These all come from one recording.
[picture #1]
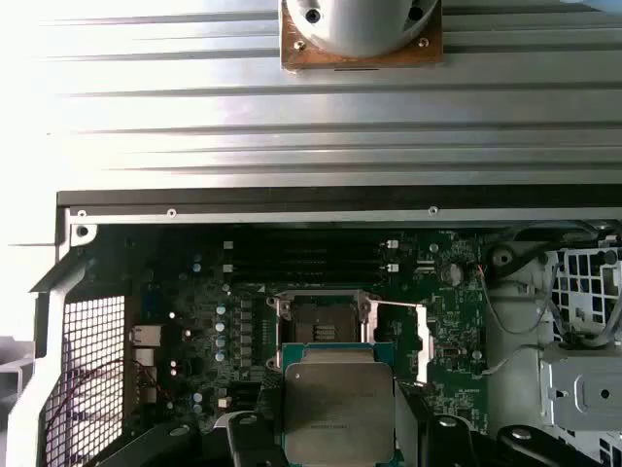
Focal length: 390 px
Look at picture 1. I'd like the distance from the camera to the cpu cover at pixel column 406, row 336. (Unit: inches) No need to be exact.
13 inches

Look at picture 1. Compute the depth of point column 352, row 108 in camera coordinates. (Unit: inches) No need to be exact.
15 inches

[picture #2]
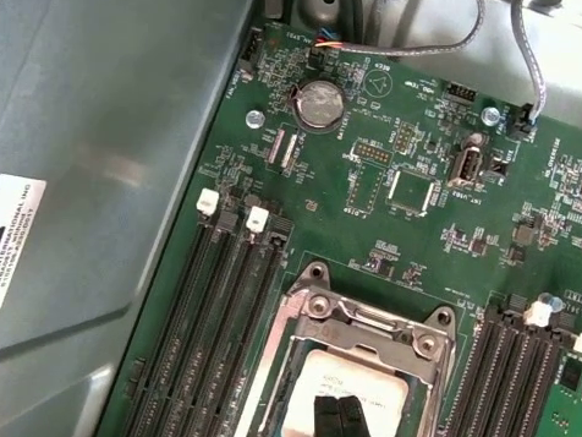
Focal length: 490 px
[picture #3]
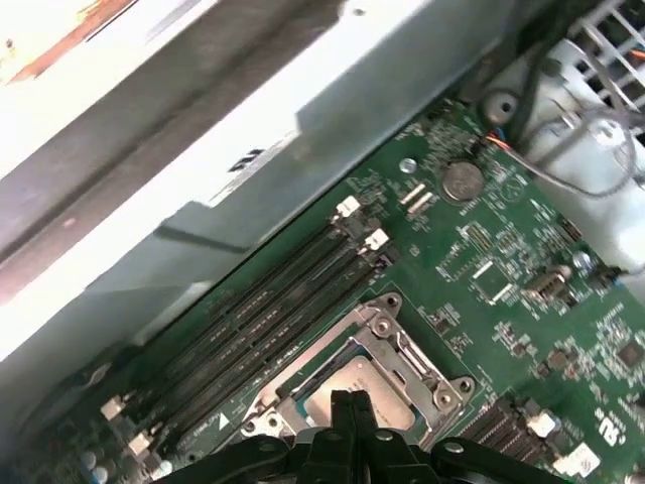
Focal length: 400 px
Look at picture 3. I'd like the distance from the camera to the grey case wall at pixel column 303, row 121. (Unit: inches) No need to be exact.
4 inches

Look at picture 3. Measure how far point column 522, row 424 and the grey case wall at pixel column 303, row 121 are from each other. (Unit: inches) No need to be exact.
7 inches

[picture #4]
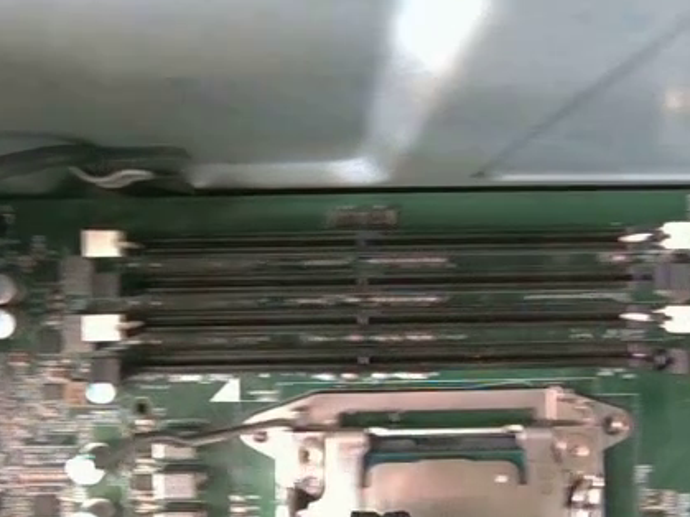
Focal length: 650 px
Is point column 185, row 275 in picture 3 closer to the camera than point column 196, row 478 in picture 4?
Yep

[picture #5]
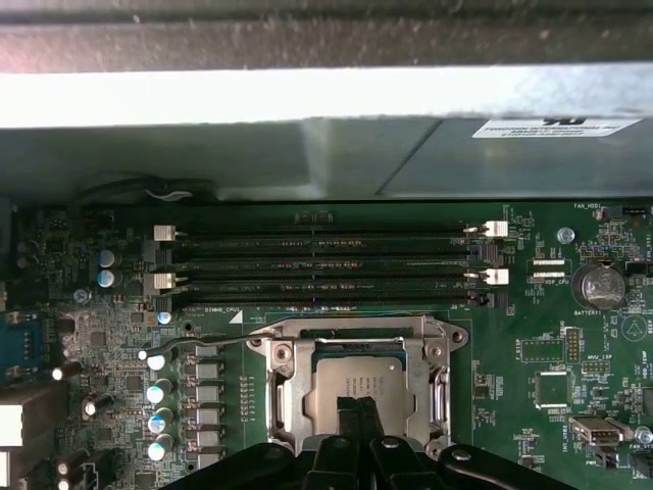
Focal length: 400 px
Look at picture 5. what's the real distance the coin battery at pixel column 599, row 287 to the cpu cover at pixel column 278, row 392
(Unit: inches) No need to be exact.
6 inches

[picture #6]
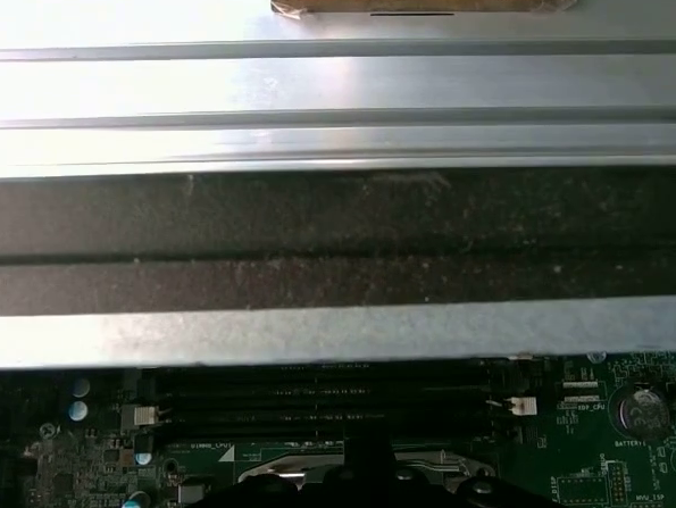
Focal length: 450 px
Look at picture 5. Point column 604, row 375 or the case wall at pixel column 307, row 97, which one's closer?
The case wall at pixel column 307, row 97

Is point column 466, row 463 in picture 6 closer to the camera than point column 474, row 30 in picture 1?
Yep

